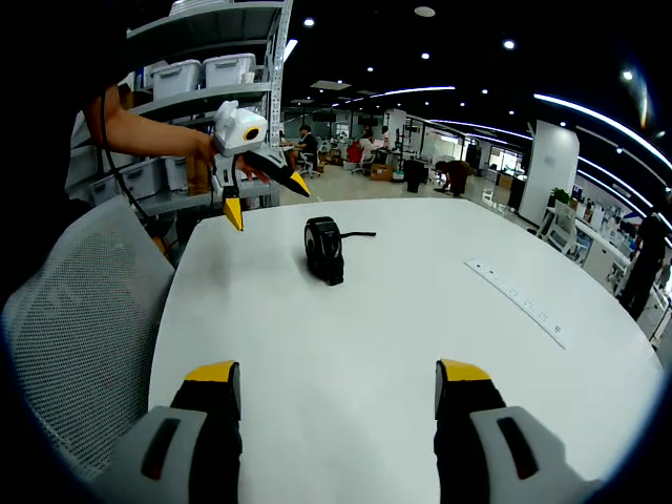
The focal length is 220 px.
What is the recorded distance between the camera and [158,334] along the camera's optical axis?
0.22 metres

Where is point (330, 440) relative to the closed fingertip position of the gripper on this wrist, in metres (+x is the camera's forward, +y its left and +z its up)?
(0.025, 0.012, -0.100)

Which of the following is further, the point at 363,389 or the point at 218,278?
the point at 218,278

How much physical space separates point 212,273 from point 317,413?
0.30 meters

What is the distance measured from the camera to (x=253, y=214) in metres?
0.60

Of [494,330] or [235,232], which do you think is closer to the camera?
[494,330]

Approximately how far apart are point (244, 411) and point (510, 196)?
6061 millimetres

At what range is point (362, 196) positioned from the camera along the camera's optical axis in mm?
3543

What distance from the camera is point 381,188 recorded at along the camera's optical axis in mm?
4128

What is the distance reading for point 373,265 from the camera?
40.2 centimetres

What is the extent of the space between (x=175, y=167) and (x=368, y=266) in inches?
49.06

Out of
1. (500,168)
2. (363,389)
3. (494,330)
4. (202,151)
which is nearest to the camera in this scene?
(363,389)

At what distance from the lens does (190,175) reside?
2.836ft

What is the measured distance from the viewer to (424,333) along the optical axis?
26.8 cm

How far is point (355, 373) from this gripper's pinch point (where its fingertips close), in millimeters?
111

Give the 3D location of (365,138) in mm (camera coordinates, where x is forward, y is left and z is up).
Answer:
(5087, -684, 3116)

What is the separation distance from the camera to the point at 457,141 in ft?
16.61

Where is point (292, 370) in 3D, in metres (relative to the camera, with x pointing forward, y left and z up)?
(0.215, 0.050, -0.119)

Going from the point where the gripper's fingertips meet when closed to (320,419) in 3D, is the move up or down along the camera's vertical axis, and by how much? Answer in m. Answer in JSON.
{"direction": "down", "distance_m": 0.088}

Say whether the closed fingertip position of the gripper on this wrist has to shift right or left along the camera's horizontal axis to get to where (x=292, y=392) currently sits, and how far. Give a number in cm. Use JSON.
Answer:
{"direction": "left", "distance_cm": 5.1}

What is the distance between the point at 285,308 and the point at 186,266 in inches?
9.49

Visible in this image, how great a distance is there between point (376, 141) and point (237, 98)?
506.3 centimetres

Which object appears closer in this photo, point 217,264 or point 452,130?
point 217,264

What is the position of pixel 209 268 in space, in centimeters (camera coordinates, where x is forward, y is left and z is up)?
(36.3, 24.1, -1.7)

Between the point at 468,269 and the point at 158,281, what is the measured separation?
0.61m

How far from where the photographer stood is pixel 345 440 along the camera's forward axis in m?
0.15

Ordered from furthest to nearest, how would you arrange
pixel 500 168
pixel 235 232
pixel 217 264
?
pixel 500 168, pixel 235 232, pixel 217 264
